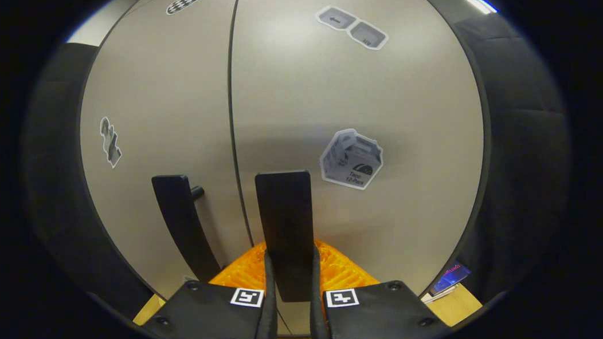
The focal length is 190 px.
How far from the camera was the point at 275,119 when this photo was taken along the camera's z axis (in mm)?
125

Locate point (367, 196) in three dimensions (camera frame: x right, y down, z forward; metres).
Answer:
(0.054, 0.025, 0.142)

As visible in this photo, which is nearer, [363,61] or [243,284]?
[243,284]

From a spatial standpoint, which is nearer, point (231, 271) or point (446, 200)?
point (231, 271)

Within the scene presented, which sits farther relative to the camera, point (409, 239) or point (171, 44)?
point (409, 239)

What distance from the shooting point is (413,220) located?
0.494 ft

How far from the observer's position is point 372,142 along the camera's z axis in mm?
131

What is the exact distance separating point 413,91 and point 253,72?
0.131 meters

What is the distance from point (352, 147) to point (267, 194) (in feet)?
0.240

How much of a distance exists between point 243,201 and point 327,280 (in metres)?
0.092

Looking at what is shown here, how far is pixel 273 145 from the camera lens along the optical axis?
129mm

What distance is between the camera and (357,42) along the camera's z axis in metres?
0.111

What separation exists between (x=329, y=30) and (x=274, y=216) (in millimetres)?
164

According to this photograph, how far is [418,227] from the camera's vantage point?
153 mm

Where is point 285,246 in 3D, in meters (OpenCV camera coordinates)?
(-0.010, 0.055, 0.107)

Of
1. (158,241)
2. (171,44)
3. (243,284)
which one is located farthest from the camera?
(158,241)

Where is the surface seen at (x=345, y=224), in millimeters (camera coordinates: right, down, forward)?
(37, 53, 147)

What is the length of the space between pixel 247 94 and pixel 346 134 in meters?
0.080

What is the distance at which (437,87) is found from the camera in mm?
120

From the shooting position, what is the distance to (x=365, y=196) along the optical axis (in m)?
0.142

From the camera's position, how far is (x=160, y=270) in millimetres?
163

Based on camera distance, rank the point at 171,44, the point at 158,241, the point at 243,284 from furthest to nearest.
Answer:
the point at 158,241 > the point at 171,44 > the point at 243,284

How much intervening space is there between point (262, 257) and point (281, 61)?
15.8cm
